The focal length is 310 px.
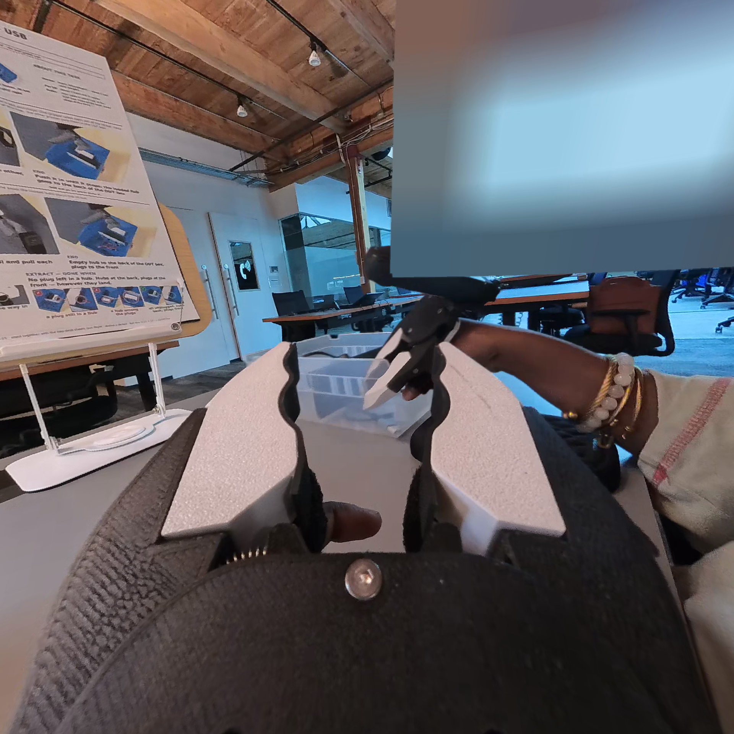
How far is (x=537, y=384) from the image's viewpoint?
0.940 feet

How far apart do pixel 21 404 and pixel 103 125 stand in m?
1.446

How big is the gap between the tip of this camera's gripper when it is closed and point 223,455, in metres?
0.082

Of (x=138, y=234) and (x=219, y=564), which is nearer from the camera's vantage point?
(x=219, y=564)

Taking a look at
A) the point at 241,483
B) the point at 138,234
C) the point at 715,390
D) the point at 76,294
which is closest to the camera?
the point at 241,483

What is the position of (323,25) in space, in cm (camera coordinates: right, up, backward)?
(-42.3, 332.6, -300.1)

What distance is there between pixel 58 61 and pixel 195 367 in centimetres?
477.3

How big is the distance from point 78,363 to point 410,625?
1.763m

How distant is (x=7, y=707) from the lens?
148 mm

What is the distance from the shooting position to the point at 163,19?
2.503 m

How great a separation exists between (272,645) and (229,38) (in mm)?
4523

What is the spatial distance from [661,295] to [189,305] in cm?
215.1

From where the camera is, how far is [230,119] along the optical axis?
14.054ft

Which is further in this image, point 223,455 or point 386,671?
point 223,455

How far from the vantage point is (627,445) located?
10.28 inches

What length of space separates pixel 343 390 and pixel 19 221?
454 millimetres

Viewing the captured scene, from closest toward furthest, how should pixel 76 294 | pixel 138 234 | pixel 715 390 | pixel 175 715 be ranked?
pixel 175 715
pixel 715 390
pixel 76 294
pixel 138 234

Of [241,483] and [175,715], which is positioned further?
[241,483]

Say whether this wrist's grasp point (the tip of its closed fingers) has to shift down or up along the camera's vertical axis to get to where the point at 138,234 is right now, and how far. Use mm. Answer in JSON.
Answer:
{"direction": "up", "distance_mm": 197}

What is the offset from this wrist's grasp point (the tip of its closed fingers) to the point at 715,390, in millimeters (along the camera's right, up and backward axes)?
(256, -27, -82)

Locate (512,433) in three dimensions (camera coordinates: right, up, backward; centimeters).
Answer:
(3.8, -1.7, -8.1)

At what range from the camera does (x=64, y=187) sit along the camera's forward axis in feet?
1.388

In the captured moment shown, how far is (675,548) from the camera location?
0.217m

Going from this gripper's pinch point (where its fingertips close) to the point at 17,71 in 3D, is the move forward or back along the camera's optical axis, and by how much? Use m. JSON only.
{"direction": "forward", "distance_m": 0.268}

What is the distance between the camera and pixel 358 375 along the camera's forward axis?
37.8cm

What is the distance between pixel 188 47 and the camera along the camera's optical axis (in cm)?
272.1

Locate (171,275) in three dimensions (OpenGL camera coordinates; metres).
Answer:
(-0.323, 0.150, -0.507)
